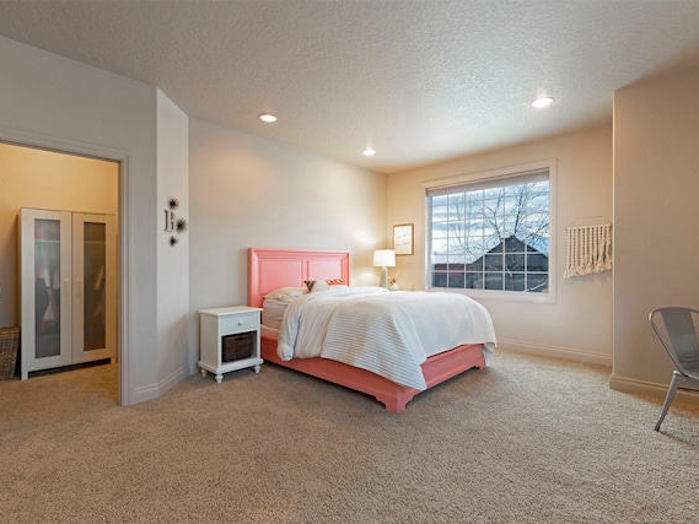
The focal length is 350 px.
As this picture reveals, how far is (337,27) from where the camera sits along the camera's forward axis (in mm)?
2254

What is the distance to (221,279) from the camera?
396 centimetres

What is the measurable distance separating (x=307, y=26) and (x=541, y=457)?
3019 mm

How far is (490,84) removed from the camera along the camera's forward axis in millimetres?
2939

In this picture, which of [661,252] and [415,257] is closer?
[661,252]

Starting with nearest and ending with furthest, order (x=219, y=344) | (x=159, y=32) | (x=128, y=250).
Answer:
1. (x=159, y=32)
2. (x=128, y=250)
3. (x=219, y=344)

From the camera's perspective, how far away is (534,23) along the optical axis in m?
2.19

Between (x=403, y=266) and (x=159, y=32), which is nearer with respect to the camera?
(x=159, y=32)

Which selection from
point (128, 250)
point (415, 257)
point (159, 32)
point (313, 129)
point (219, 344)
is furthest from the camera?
point (415, 257)

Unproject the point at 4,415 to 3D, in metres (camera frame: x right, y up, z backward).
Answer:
(-2.57, -1.14, -2.65)

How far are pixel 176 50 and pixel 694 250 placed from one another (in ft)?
14.0

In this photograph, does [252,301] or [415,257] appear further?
[415,257]

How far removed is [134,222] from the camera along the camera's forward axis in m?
2.91

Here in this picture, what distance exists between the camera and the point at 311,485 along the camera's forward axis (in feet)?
5.92

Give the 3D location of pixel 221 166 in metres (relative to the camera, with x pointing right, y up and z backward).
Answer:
(-1.43, 1.08, -3.95)

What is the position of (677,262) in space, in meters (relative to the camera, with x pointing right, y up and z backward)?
(2.70, 0.00, -2.82)

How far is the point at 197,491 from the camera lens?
1765 mm

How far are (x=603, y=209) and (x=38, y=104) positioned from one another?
5256 millimetres

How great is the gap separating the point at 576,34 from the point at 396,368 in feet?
8.58

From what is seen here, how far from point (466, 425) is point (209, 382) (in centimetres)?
237

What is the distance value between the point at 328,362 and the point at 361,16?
8.73 ft

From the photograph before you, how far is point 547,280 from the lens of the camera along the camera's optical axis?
4.38 metres

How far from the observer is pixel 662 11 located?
81.8 inches
